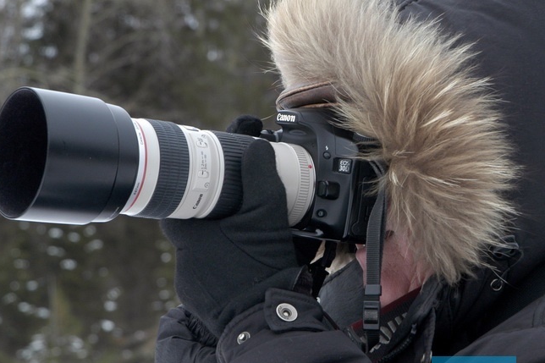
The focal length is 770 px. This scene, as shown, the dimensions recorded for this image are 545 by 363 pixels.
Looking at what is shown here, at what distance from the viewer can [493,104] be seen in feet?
3.14

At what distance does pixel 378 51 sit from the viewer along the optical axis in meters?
1.01

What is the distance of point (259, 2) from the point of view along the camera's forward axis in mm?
1513

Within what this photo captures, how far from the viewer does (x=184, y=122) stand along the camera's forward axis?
10588 mm

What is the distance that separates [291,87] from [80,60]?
12048 mm

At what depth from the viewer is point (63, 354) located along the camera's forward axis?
1041 cm

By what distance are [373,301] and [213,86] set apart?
9571 mm

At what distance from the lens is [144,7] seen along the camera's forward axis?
12272mm

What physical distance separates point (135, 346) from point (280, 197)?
10.9 m

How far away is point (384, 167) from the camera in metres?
1.02

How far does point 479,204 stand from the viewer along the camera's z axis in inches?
37.4

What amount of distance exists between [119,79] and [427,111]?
42.0 feet

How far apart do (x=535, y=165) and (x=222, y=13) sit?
391 inches

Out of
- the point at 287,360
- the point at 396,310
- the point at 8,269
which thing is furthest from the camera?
the point at 8,269

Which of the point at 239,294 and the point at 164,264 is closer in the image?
the point at 239,294

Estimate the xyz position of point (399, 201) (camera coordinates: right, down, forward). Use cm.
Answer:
(17, 3, 100)

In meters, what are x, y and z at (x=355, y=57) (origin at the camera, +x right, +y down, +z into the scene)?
(0.11, -0.17, 1.03)

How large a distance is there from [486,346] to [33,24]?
515 inches

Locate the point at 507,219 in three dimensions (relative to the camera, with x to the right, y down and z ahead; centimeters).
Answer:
(29, 5, 95)

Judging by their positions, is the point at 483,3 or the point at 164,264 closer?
the point at 483,3

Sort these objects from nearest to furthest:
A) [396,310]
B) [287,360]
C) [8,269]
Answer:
[287,360]
[396,310]
[8,269]

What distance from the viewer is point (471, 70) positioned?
0.98m
